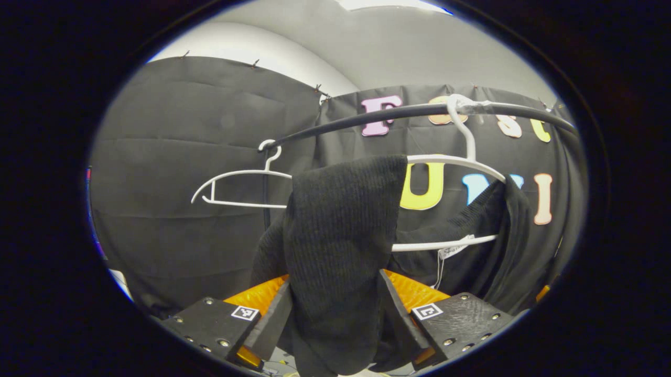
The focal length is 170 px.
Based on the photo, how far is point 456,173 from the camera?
61.4 centimetres

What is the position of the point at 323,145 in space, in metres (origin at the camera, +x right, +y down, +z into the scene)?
(-0.076, -0.344, 1.075)

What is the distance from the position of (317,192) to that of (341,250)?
4.8 centimetres

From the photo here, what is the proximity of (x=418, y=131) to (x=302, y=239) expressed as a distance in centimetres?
93.0

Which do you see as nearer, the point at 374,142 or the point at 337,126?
the point at 337,126

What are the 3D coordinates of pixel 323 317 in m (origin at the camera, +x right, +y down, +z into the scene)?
(-0.010, 0.120, 0.101)

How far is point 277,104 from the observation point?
0.978m

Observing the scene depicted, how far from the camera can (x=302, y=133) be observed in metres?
0.328

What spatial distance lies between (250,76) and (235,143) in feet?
2.166

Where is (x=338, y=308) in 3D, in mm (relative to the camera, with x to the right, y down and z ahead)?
(3, 111, 106)

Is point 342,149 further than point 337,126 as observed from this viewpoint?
Yes

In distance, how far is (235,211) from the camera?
742 millimetres

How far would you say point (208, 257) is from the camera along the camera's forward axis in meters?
0.595

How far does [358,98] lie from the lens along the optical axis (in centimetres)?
106.9

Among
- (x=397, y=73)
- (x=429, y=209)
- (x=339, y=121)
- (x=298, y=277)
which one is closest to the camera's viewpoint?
(x=298, y=277)

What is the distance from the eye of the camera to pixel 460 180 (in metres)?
0.595

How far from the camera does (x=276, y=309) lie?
2.80 inches

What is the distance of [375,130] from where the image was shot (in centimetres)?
95.1

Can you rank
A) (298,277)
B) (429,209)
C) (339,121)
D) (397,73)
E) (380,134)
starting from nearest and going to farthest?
(298,277)
(339,121)
(429,209)
(380,134)
(397,73)

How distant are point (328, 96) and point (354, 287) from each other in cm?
162.7

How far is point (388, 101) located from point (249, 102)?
2.978 feet

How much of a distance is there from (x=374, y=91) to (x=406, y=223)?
3.419 ft

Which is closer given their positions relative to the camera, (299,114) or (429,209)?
(429,209)
